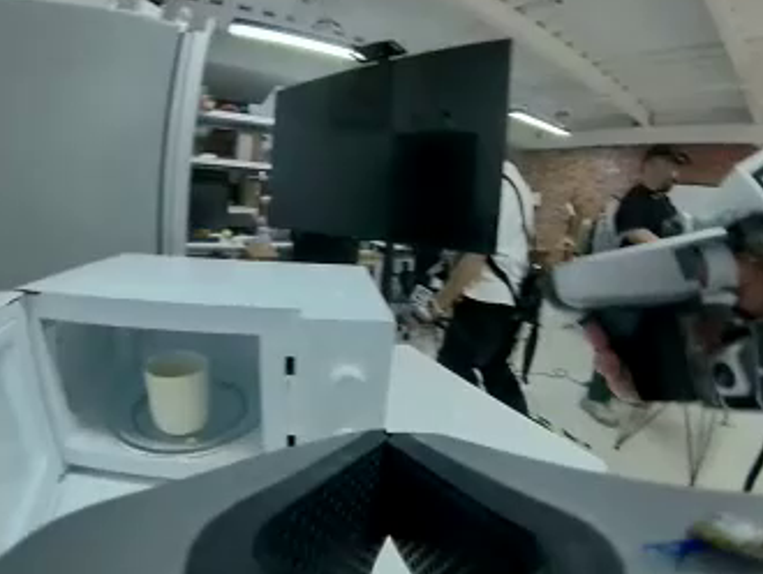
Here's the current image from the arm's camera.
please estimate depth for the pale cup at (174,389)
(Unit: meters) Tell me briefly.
Looking through the camera, the pale cup at (174,389) is about 0.375 meters away.
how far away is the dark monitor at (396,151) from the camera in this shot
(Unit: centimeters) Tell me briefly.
In this image, the depth of the dark monitor at (396,151) is roughly 128.9 centimeters.
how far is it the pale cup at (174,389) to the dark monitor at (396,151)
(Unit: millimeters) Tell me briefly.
Going straight from the pale cup at (174,389) to the dark monitor at (396,151) covers 1102 millimeters.
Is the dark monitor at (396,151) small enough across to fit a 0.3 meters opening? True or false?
False
